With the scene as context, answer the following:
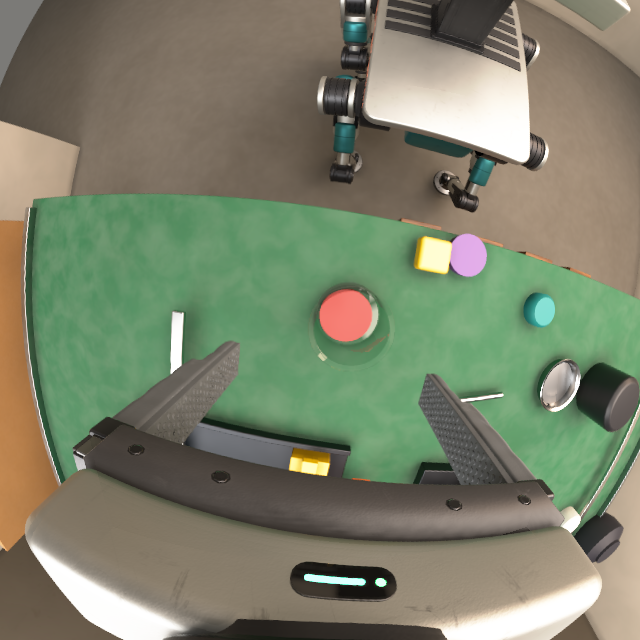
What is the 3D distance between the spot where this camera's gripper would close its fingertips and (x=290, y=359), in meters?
0.24

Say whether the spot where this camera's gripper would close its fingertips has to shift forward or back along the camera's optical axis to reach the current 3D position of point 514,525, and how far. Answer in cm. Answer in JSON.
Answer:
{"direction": "back", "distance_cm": 15.1}

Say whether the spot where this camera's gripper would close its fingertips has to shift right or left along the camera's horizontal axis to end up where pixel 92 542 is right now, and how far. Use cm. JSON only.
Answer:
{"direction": "left", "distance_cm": 4.9}

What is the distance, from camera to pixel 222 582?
36 millimetres

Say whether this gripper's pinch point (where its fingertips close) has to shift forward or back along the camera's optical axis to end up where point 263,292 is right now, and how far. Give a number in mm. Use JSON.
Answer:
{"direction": "forward", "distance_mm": 221}

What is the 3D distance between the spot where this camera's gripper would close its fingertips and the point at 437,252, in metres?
0.26

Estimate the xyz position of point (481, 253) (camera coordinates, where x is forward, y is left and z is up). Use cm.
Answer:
(38.4, -22.7, 9.4)

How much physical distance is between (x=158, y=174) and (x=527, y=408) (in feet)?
4.77

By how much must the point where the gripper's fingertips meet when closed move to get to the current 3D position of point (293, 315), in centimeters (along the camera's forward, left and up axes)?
(22.5, 4.5, 4.4)

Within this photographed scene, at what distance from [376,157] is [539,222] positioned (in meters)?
0.76

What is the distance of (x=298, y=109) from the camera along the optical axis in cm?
100.4

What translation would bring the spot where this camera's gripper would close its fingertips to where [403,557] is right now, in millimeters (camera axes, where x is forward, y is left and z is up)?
(-159, -8, -9)

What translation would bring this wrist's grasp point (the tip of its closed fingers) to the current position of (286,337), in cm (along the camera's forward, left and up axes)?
(23.2, 5.6, 1.3)

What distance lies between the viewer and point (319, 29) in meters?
0.91

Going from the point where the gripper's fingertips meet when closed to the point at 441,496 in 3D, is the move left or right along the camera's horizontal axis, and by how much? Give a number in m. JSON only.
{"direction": "right", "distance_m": 0.024}

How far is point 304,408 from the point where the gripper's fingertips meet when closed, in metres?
0.27

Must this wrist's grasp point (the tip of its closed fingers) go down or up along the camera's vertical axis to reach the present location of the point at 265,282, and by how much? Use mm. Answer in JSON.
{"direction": "up", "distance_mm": 90}

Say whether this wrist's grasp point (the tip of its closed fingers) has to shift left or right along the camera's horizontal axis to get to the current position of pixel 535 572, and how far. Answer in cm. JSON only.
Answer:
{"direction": "right", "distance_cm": 3.8}

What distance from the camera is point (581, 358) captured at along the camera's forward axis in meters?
0.42

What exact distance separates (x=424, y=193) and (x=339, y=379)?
0.91 m
